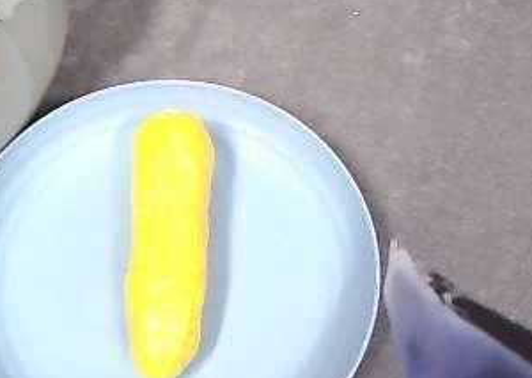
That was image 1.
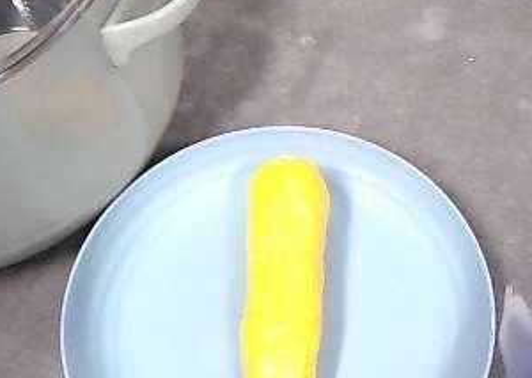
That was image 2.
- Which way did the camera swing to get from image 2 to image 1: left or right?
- Right.
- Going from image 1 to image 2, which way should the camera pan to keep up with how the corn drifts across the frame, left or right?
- Right.
